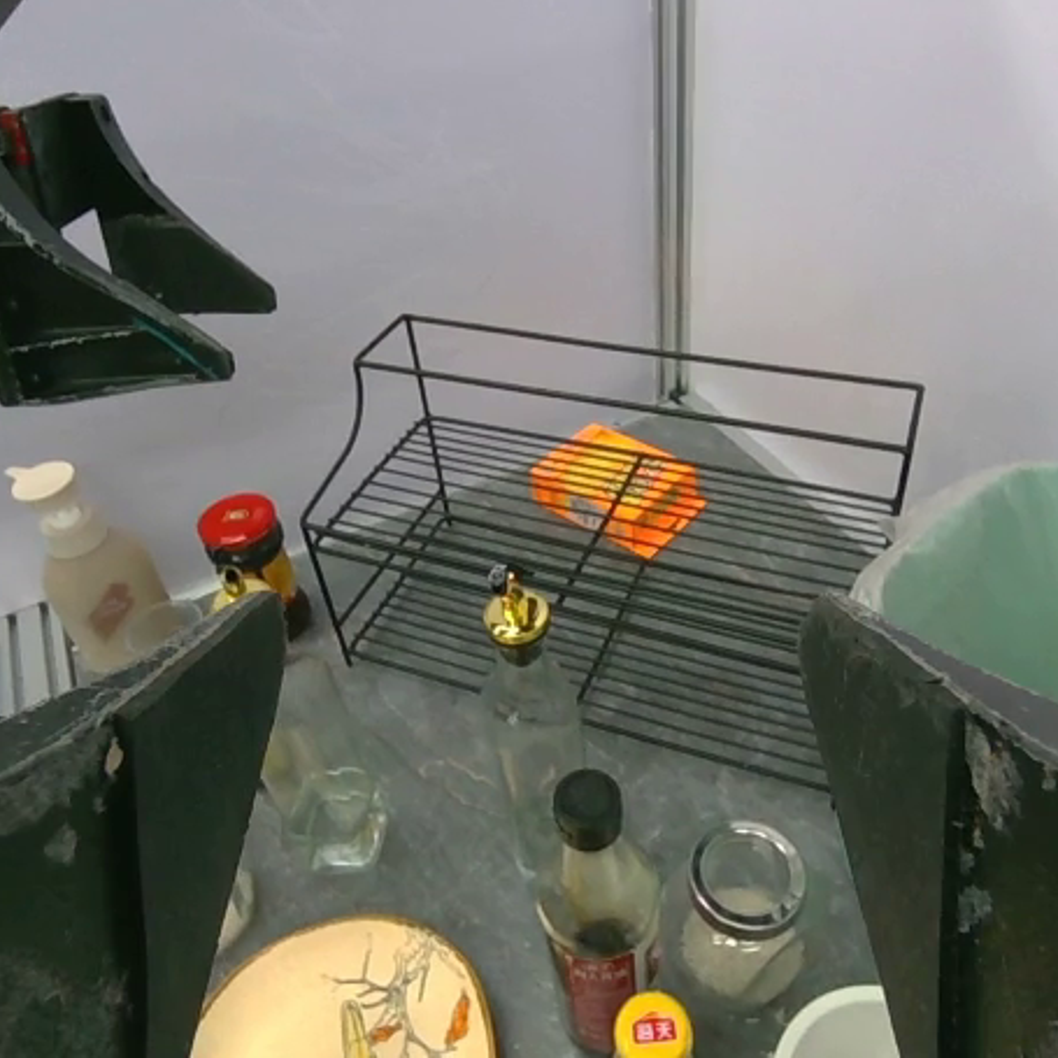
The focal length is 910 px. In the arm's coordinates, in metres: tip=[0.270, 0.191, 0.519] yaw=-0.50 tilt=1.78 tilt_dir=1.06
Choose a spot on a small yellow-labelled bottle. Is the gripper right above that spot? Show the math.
Small yellow-labelled bottle: pixel (640, 1024)
Going straight down, the gripper lands: below the image
Error right in the image ≈ 0.023 m
Error up in the image ≈ 0.058 m
Image right, in the arm's axes = (cos(yaw), sin(yaw)) = (cos(-0.50), sin(-0.50)) = (0.878, -0.479)
Image up, in the arm's axes = (-sin(yaw), cos(yaw)) = (0.479, 0.878)
Move = error right * image right + error up * image up = 0.023 * (0.878, -0.479) + 0.058 * (0.479, 0.878) = (0.048, 0.040) m
Goal = tip + move = (0.270, 0.191) + (0.048, 0.040) = (0.318, 0.231) m
Length of the move = sqrt(0.048^2 + 0.040^2) = 0.062 m
Lined up (within 0.02 m)? 0.062 >= 0.02, so no
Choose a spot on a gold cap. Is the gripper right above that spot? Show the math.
Gold cap: pixel (517, 615)
Going straight down, the gripper lands: below the image
Error right in the image ≈ -0.027 m
Error up in the image ≈ 0.233 m
Image right, in the arm's axes = (cos(yaw), sin(yaw)) = (cos(-0.50), sin(-0.50)) = (0.878, -0.479)
Image up, in the arm's axes = (-sin(yaw), cos(yaw)) = (0.479, 0.878)
Move = error right * image right + error up * image up = -0.027 * (0.878, -0.479) + 0.233 * (0.479, 0.878) = (0.088, 0.218) m
Goal = tip + move = (0.270, 0.191) + (0.088, 0.218) = (0.358, 0.409) m
Length of the move = sqrt(0.088^2 + 0.218^2) = 0.235 m
Lined up (within 0.02 m)? 0.235 >= 0.02, so no
